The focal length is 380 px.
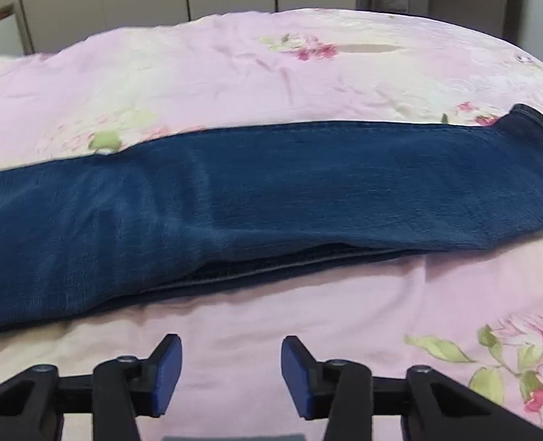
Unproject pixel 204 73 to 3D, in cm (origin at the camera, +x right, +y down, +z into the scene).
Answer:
(-8.0, -18.3, 44.9)

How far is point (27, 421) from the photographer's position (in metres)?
0.056

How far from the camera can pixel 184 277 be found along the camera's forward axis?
0.194m

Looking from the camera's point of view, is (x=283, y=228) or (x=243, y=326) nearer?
(x=243, y=326)

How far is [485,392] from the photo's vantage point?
143 millimetres

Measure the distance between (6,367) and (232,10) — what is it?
6.260ft

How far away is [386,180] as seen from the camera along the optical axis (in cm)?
26.0

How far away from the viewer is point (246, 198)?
243mm

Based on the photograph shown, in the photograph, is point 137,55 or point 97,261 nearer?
point 97,261

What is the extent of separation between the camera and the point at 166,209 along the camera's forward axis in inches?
9.28

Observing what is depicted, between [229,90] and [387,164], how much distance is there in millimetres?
205

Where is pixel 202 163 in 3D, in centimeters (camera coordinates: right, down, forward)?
(-5.0, -4.2, 27.8)

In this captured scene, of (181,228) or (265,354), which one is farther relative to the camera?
(181,228)

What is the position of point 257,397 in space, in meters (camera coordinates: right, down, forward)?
(-0.005, 0.073, 0.148)

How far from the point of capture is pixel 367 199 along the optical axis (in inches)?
9.57

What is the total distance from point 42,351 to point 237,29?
2.002 ft

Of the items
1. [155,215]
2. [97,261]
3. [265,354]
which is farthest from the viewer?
[155,215]

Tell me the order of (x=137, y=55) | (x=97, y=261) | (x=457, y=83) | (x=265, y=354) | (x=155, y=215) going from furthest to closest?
(x=137, y=55) > (x=457, y=83) > (x=155, y=215) > (x=97, y=261) > (x=265, y=354)

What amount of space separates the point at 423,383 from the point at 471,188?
21.7cm

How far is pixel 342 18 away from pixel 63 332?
0.710m

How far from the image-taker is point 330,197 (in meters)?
0.243

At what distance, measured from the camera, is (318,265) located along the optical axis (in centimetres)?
20.6

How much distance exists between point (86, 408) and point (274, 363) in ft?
0.319
